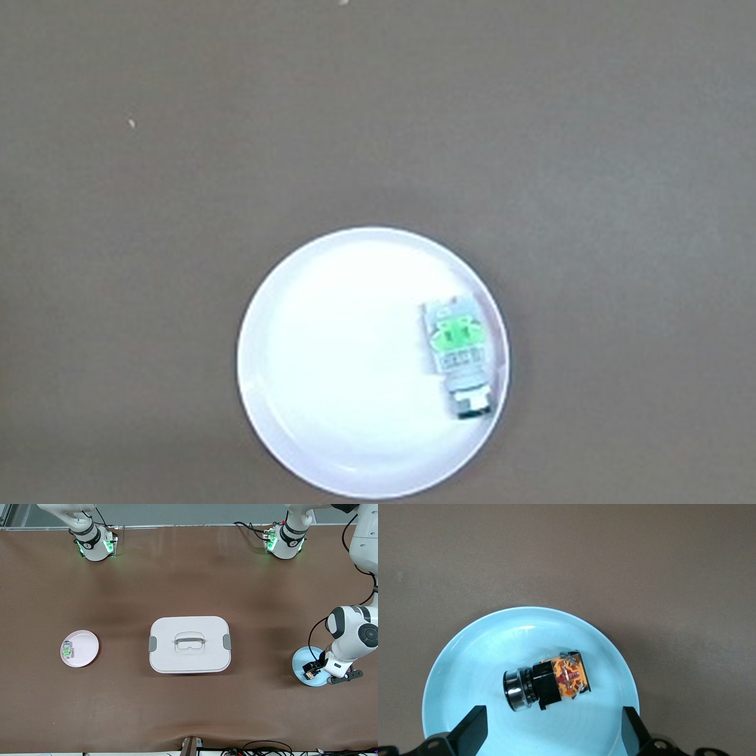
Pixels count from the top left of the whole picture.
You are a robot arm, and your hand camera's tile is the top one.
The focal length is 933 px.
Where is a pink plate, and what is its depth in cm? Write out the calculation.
Pixel: (344, 396)
Edges: (238, 364), (510, 364)
Size in the image = 510 - 238 = 272 px
Real size ≈ 18.5 cm
Distance = focal length · real size / size in the image = 933 · 18.5 / 272 = 63.5 cm
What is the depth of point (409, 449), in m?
0.646
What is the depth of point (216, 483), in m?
0.657
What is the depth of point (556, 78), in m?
0.634
